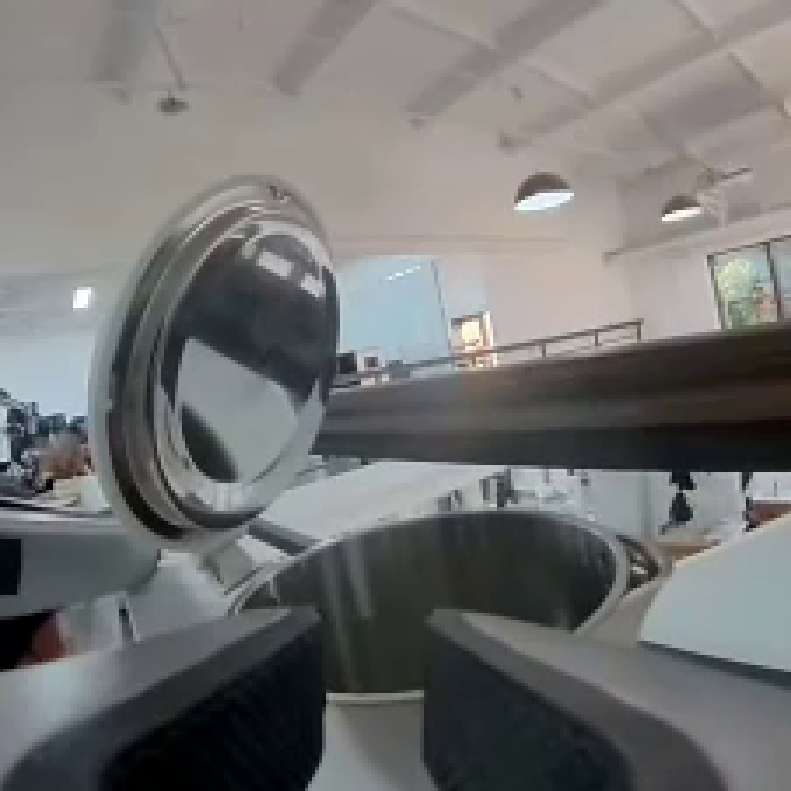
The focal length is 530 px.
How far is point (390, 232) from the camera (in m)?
4.927
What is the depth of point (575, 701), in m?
0.067
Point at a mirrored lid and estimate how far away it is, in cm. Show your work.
Location: (222, 362)
Endpoints: (150, 531), (288, 187)
Span in pixels = √((288 − 150)² + (531 − 187)²) = 371 px
Actual span ≈ 11.8 cm
Distance = focal length × actual span / span in pixels = 530 × 11.8 / 371 = 16.9 cm
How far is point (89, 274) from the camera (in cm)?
378.6
